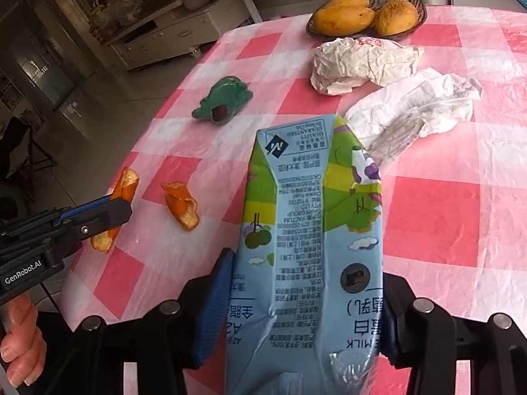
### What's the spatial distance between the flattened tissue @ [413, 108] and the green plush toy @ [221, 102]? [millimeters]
approx 171 millimeters

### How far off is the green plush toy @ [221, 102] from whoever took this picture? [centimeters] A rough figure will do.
25 centimeters from the camera.

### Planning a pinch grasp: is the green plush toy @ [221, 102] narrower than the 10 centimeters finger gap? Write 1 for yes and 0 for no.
1

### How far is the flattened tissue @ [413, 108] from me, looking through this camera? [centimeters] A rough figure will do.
19 centimeters or so.

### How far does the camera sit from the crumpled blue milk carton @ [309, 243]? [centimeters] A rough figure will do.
Maybe 10 centimeters.

